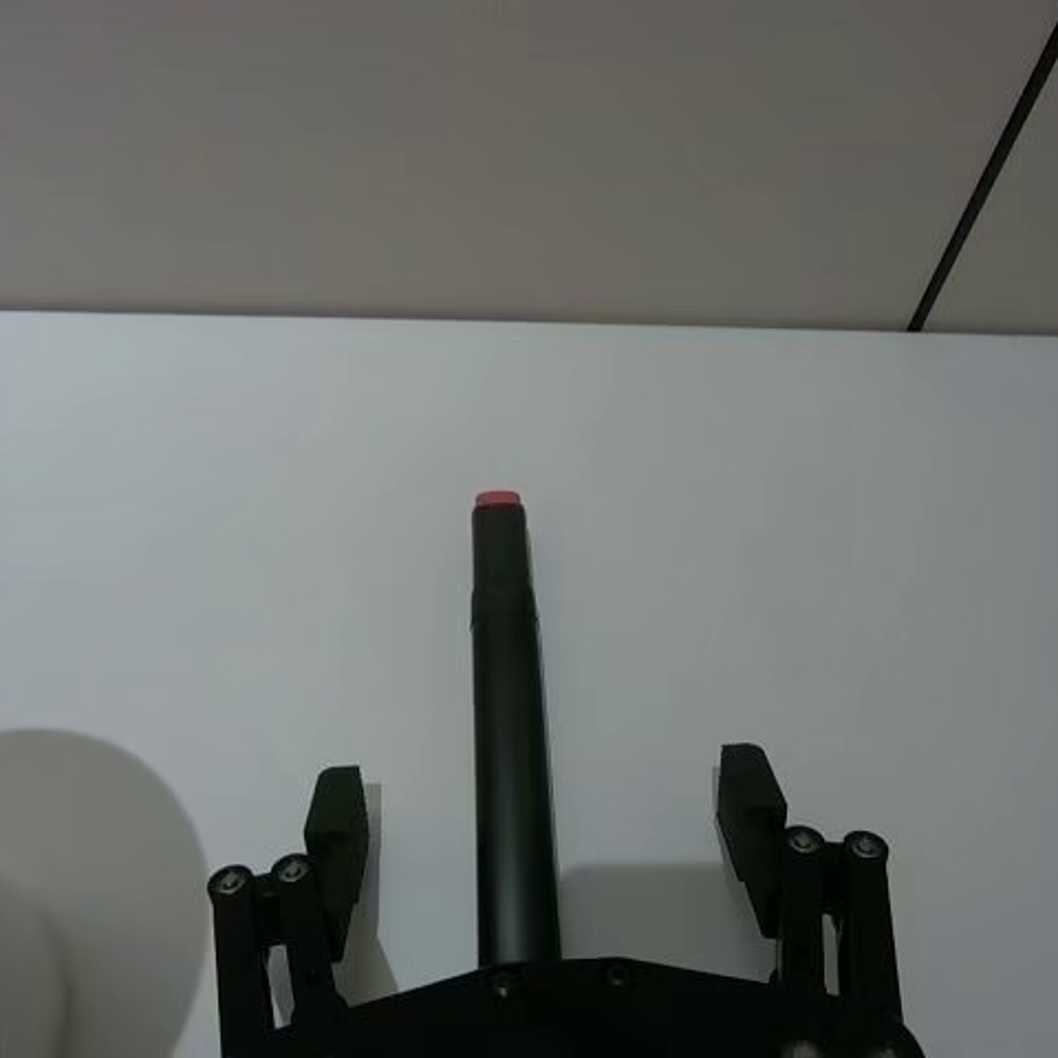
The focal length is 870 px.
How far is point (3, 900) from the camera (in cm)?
14.6
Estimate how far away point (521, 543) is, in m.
0.208
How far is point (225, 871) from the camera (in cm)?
14.3
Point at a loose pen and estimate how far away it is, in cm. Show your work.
Pixel: (508, 704)
Endpoints: (475, 730), (545, 726)
Size in the image = √((545 - 475)² + (730 - 726)²) = 70 px
Real size ≈ 1.5 cm
Depth = focal length · real size / size in the image = 870 · 1.5 / 70 = 18.6 cm
